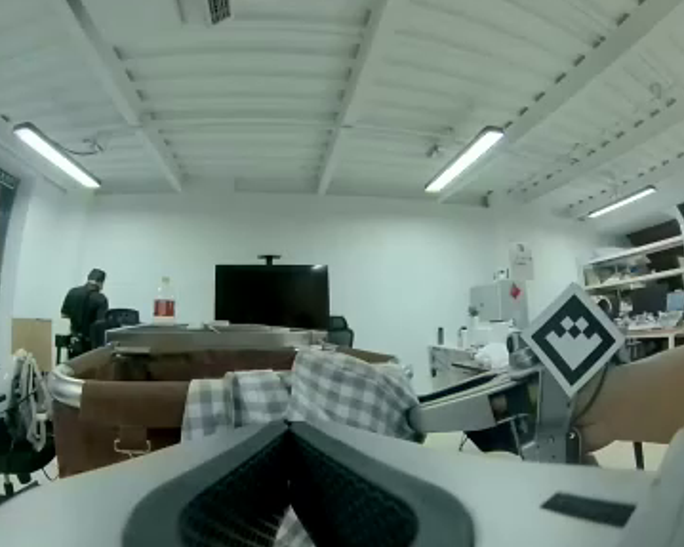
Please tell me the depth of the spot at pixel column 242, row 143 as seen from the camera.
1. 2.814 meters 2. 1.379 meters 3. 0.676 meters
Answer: 1
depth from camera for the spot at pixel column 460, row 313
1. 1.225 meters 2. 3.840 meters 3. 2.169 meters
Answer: 2
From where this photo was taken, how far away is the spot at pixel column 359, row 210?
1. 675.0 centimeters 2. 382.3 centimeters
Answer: 2
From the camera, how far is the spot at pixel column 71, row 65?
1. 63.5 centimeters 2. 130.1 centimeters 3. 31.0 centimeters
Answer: 2
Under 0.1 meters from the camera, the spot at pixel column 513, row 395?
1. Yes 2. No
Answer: 2
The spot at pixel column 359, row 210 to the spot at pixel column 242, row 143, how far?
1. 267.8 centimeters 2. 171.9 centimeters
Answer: 2
